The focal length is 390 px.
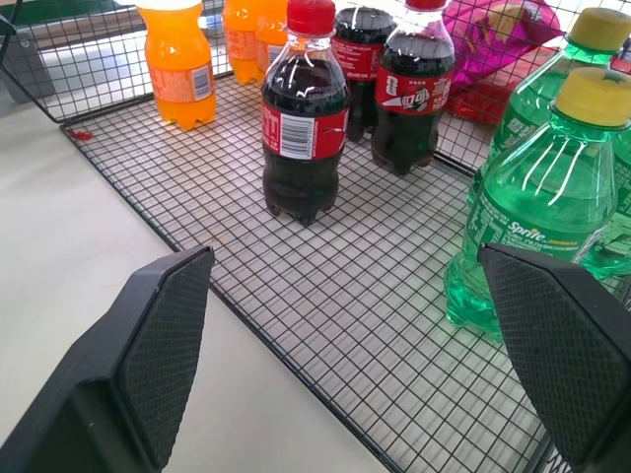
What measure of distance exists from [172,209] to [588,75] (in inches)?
11.40

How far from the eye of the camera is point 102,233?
0.304m

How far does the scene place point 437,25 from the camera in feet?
0.954

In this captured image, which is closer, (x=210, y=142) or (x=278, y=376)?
(x=278, y=376)

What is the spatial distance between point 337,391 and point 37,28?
0.480 metres

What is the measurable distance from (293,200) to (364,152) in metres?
0.132

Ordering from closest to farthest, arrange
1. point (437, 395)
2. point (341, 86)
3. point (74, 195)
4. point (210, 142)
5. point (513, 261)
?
point (513, 261)
point (437, 395)
point (341, 86)
point (74, 195)
point (210, 142)

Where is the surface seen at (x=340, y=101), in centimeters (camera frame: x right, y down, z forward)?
(1.9, -9.0, 26.3)

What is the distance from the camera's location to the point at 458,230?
1.091 ft

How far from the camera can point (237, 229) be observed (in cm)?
31.7

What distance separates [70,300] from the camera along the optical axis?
26.0cm

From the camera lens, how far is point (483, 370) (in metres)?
0.242

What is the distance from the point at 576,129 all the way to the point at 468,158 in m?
0.239

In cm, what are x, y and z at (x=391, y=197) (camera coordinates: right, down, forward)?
(7.2, -3.4, 35.7)

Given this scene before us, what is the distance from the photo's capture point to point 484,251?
10.3 cm

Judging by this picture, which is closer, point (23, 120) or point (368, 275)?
point (368, 275)

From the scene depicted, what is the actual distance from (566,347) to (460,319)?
0.637 ft

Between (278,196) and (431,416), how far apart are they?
0.184 metres

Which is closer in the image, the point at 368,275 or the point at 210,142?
the point at 368,275

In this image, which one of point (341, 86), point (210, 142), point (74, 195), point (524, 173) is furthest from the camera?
point (210, 142)

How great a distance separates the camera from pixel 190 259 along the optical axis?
0.297ft

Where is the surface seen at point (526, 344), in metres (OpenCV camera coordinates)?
(0.045, 0.023, 0.082)

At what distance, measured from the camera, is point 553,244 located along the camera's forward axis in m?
0.188
